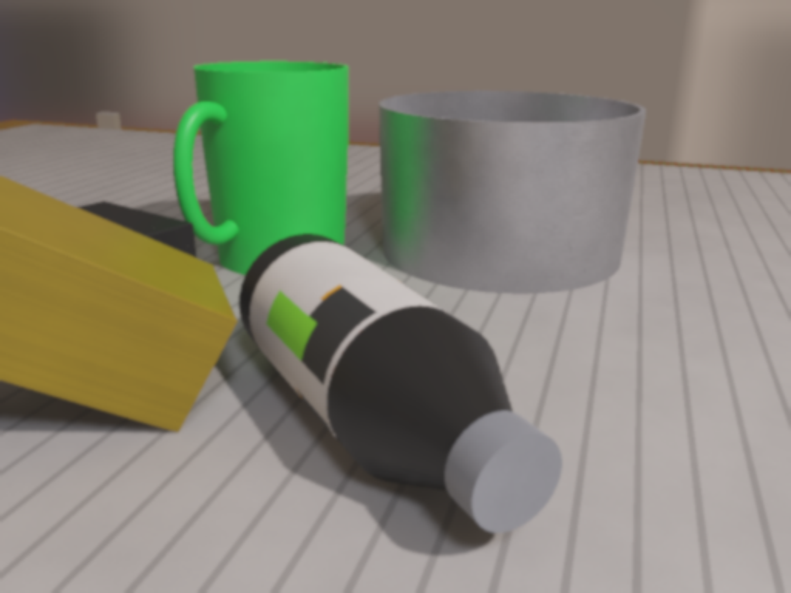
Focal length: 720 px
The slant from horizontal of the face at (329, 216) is 86°.
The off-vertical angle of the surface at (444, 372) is 61°.
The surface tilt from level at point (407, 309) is 1°.
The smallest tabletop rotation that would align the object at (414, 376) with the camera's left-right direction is 61°.
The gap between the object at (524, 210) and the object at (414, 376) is 9 centimetres.
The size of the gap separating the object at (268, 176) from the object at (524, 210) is 2 centimetres.
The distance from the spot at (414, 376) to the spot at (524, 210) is 20 centimetres.
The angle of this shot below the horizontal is 22°.
